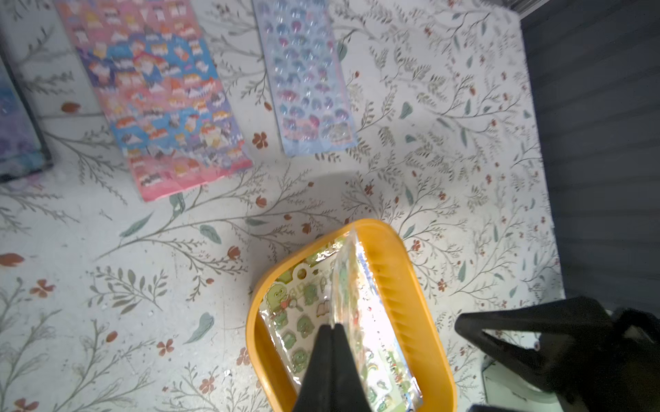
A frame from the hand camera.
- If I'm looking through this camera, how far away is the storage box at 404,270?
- The depth is 23.7 centimetres.
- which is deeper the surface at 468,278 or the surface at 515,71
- The surface at 515,71, by depth.
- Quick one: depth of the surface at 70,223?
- 17.4 centimetres.
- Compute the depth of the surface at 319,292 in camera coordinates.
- Roughly 21.4 centimetres.
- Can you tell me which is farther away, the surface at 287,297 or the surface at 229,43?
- The surface at 229,43 is deeper.
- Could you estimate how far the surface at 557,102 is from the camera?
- 50.0 centimetres or so.
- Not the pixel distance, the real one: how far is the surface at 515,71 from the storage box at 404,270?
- 50.8 centimetres or so.
